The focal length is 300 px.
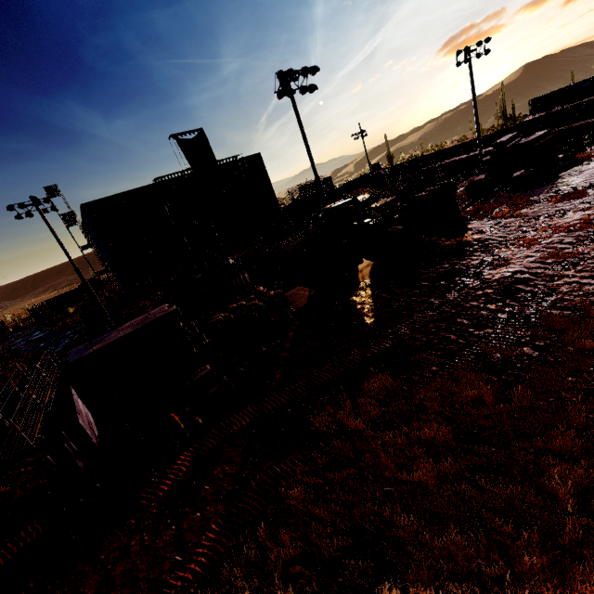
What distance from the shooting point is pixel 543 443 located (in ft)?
17.9

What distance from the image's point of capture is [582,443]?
5.23m

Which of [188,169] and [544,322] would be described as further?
[188,169]

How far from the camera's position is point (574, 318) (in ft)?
25.9

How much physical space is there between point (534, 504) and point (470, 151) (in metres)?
64.3

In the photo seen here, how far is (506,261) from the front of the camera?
1242cm

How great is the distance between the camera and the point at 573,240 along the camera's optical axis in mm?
11953

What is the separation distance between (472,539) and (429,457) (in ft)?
5.00

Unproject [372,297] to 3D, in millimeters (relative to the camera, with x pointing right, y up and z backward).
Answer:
(3502, -21, -13750)

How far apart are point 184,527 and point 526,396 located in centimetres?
794

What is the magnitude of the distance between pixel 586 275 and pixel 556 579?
9.45 metres

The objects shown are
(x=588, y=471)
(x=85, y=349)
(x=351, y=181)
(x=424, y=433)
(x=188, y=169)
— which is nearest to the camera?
(x=588, y=471)

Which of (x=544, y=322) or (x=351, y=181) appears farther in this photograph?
(x=351, y=181)

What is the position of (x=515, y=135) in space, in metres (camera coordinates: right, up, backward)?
(18.24, 13.51, -24.78)

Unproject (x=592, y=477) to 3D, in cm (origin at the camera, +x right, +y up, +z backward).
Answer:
(474, -289, -476)

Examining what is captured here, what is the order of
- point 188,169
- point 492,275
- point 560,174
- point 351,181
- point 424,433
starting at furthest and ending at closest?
point 351,181
point 188,169
point 560,174
point 492,275
point 424,433

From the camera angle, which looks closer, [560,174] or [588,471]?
[588,471]

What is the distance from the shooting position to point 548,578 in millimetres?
3979

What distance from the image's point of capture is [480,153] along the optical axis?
96.7 ft

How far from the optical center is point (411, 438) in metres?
6.47

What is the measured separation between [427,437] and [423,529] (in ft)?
6.06

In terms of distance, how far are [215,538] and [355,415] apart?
395cm

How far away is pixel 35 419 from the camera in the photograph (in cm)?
1434
